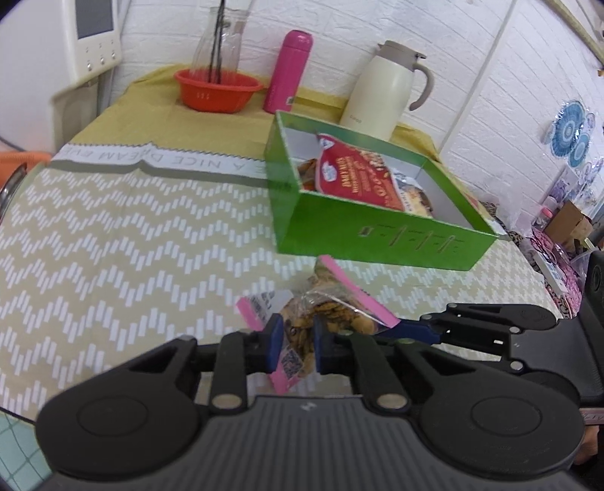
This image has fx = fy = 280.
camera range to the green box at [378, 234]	10.3 inches
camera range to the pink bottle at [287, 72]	19.6 inches
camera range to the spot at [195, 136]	14.5 inches
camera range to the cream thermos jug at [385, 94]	21.4 inches
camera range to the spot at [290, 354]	5.9 inches
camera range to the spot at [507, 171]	36.0 inches
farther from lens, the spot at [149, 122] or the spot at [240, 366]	the spot at [149, 122]
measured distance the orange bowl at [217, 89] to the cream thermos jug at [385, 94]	14.2 inches
